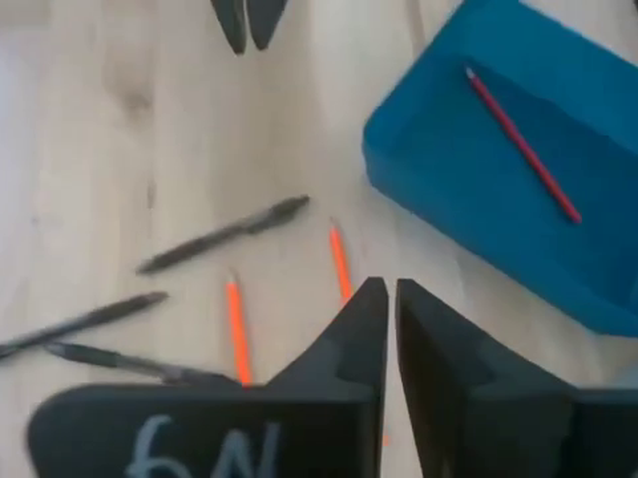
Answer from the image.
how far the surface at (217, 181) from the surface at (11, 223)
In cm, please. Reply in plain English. The Euclidean distance from the surface at (217, 181) to the surface at (11, 223) measures 16.1 centimeters.
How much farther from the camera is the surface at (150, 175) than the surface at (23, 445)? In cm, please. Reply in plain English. Measured from the camera, the surface at (150, 175) sits behind the surface at (23, 445) by 6.0 centimeters.
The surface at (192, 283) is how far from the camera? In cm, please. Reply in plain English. The surface at (192, 283) is at a depth of 33.5 centimeters.
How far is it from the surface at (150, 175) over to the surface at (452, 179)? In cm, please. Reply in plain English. Measured point to point, the surface at (150, 175) and the surface at (452, 179) are 25.0 centimeters apart.
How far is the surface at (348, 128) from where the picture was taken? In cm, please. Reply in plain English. The surface at (348, 128) lies at roughly 37.5 centimeters from the camera.
